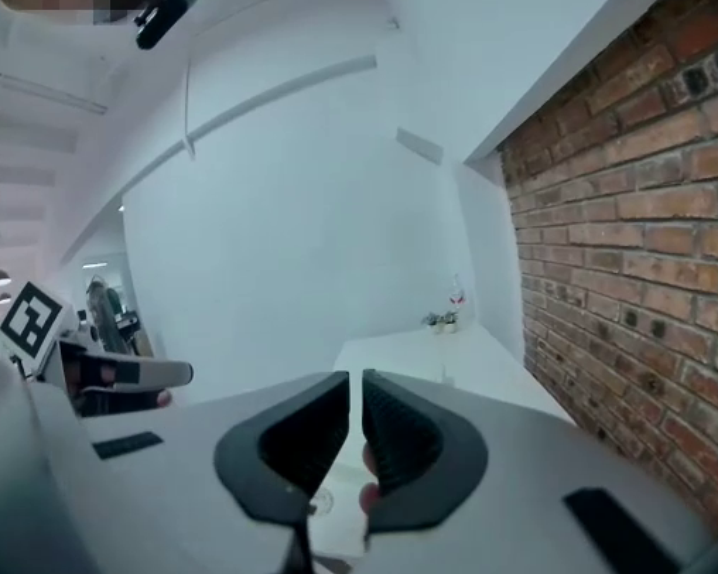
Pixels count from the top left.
how far away is the spot at pixel (372,307) from the camera in this shot
Reply in plain English.
Answer: About 103.1 centimeters.
Measured from the camera, is the spot at pixel (433,373) farther than the spot at pixel (298,183)? (Y/N)
Answer: N.
Would the spot at pixel (407,289) be farther from the viewpoint than the spot at pixel (194,366)? (Y/N)
Answer: N.
I want to know how far the spot at pixel (356,103) is from the spot at pixel (337,289). Reply in plain English.
Answer: My estimate is 95.3 centimeters.
camera to the spot at pixel (337,289) distance pls
Reply in plain English.
Answer: It's roughly 104.0 centimeters from the lens.
From the camera, how far is the spot at pixel (356,103)? Reply in plain English.
Answer: Its depth is about 85.3 centimeters.
Please give distance of the spot at pixel (194,366) from the spot at pixel (407,289). Reply in plain English.
Answer: About 155.1 centimeters apart.
